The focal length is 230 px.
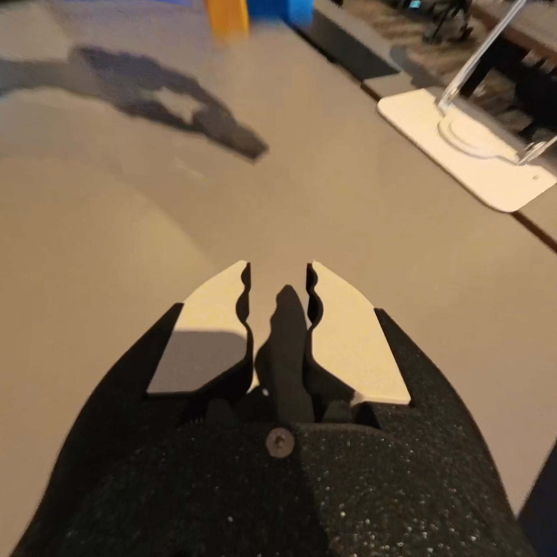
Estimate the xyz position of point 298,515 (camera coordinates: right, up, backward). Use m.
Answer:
(0.003, -0.040, -0.039)

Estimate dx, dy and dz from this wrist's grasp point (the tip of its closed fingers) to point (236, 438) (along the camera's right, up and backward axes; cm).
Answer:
(-0.8, -4.4, 9.4)

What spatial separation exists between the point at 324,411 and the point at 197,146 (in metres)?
0.262

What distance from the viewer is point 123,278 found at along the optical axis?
166 mm

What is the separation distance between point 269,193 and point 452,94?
0.328 metres

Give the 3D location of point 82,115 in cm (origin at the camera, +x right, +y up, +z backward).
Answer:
(-19.6, 16.3, -23.4)

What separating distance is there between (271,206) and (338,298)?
14.7cm

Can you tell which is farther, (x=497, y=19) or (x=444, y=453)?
(x=497, y=19)

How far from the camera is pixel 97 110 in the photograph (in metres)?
0.239

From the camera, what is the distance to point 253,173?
0.767ft

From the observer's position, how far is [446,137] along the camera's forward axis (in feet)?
1.004

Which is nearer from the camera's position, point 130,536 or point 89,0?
point 130,536

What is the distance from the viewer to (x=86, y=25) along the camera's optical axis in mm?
308

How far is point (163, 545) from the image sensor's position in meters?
0.036

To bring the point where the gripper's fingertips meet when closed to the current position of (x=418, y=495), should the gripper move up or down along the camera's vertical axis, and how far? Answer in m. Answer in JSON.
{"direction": "down", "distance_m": 0.049}

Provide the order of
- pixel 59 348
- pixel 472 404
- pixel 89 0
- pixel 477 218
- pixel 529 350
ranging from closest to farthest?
pixel 59 348
pixel 472 404
pixel 529 350
pixel 477 218
pixel 89 0

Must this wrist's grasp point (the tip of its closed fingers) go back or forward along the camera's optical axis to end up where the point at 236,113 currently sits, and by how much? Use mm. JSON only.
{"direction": "forward", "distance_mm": 130}

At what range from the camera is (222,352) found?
0.072 m

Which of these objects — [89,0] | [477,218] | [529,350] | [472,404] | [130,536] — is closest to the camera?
[130,536]

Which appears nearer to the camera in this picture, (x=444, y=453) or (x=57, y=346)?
(x=444, y=453)

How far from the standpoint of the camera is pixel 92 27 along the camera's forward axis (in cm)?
30.9

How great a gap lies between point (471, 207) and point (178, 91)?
0.362 metres

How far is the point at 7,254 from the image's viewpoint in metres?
0.161

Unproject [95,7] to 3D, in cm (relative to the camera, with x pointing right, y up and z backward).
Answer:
(-26.1, 38.6, -33.3)

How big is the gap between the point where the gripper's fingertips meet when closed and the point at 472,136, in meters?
0.354

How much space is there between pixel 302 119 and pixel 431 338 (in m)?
0.281

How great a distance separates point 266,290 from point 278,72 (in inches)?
13.31
